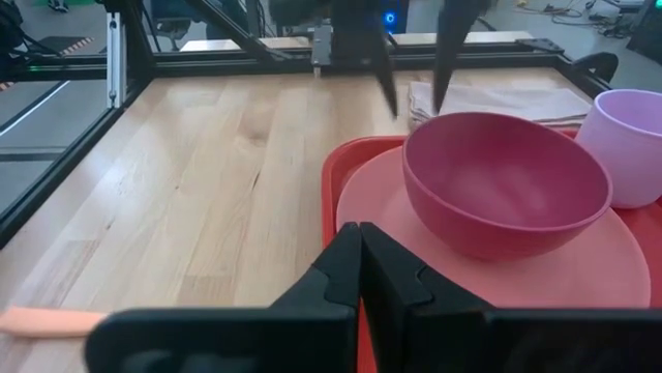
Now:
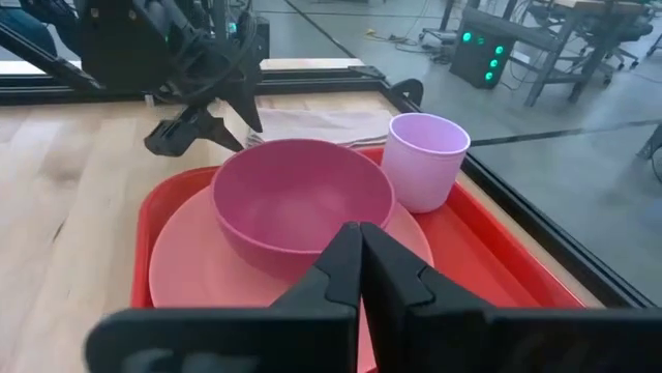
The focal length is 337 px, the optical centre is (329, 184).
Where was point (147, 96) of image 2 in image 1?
[315, 69]
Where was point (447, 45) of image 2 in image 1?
[627, 13]
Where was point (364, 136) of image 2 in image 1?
[543, 116]
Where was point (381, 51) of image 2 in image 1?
[533, 25]
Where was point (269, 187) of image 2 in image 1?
[449, 160]
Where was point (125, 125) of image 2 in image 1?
[299, 95]
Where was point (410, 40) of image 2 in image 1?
[572, 11]
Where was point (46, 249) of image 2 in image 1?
[248, 194]
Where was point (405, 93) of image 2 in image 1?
[591, 69]
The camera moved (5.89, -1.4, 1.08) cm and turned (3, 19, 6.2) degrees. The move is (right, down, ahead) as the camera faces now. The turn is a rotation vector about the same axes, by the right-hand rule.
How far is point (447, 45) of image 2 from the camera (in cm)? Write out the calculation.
In image 1: (627, 13)
Lens distortion: small
With the camera's turn undone = (627, 13) rotated by (-3, -19, -6.2) degrees = (450, 44)
Parallax in x = 450 - 447 = 3 px, too small to triangulate
Depth by eye: about 379.2 cm
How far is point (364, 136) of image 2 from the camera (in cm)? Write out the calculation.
In image 1: (543, 116)
Lens distortion: small
With the camera's turn undone = (543, 116) rotated by (-3, -19, -6.2) degrees = (402, 128)
Parallax in x = 402 - 364 = 38 px
Pixels from centre = 402 - 329 = 73 px
Depth = (focal length * move right - pixels from centre * move ahead) / parallax = (337 * 5.89 - 73 * 1.08) / 38 = (1984.93 - 78.84) / 38 = 1906.09 / 38 = 50.2 cm
